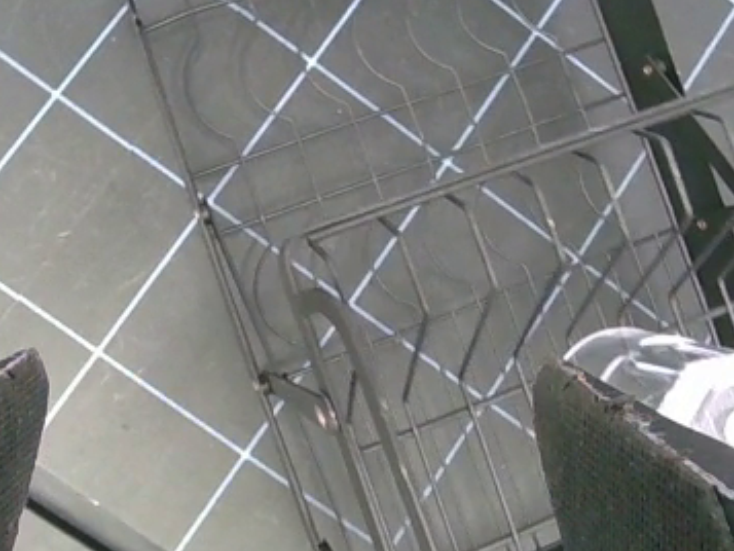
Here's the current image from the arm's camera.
In this picture, how far from the camera is the point at (253, 62) (inches)? -> 19.1 in.
In this picture, how far from the camera is the point at (683, 319) (inches)? -> 20.5 in.
In this picture, how far from the camera is the point at (498, 194) (inches)? -> 20.3 in.
In this picture, how far from the camera is the point at (549, 547) (inches)? -> 19.3 in.
In this picture, how far from the camera is the point at (545, 547) (inches)? -> 19.4 in.
In this picture, how far from the camera is the point at (128, 91) (inches)? -> 18.4 in.
What depth would a depth sensor at the camera report for the point at (679, 122) (inches)? -> 18.5 in.
What's the 3D distance the point at (498, 194) to the point at (253, 62) (inches)? -> 6.8 in.
